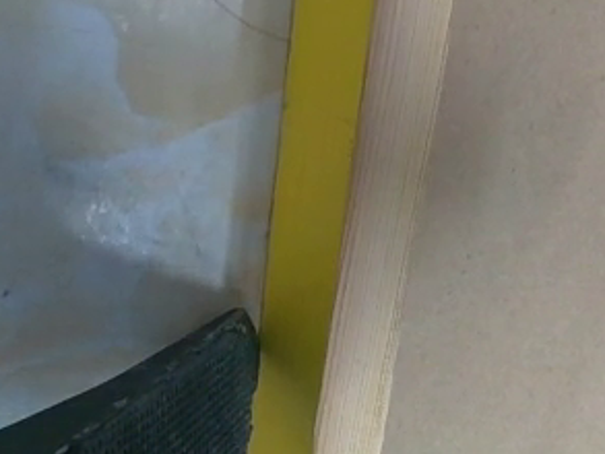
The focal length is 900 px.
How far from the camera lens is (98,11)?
0.123 m

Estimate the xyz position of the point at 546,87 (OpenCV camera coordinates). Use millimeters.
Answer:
(46, -27, 165)

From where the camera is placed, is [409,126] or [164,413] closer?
[164,413]

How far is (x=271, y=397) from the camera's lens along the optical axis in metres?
0.158

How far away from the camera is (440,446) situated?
189 millimetres

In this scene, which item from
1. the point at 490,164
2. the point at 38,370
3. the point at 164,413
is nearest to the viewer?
the point at 164,413

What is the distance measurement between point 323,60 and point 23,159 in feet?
0.141

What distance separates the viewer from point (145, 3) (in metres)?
0.126

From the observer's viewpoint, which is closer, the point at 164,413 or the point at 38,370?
the point at 164,413

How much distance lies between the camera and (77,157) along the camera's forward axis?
13.0 cm

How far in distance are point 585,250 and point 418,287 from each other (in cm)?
5.0

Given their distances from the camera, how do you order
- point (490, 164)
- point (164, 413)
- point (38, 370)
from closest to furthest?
point (164, 413), point (38, 370), point (490, 164)

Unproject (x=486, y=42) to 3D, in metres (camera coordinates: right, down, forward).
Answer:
(0.032, -0.032, 0.153)

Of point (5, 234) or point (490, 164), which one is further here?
point (490, 164)

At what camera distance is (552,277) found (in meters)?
0.190

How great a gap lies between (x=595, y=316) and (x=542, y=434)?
0.105 feet

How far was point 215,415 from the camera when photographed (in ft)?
0.436

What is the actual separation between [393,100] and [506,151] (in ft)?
0.128

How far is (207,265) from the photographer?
148 mm

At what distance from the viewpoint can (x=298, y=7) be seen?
0.137 metres

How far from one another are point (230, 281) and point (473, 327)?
56 millimetres

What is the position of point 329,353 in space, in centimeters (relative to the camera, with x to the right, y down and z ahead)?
(0.5, 2.1, 14.8)

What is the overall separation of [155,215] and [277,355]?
0.033 m
